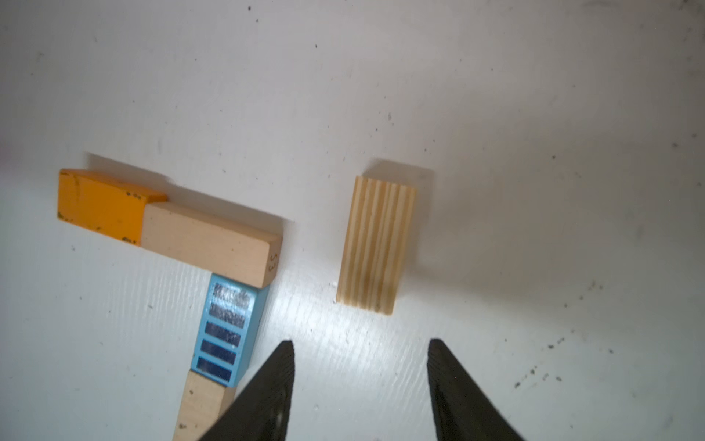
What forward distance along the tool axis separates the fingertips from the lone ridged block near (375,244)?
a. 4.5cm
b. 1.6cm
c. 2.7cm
a
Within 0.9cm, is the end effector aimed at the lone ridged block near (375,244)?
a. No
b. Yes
a
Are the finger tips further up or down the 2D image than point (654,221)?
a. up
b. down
b
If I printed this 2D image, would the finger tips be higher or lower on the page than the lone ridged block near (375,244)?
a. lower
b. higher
a
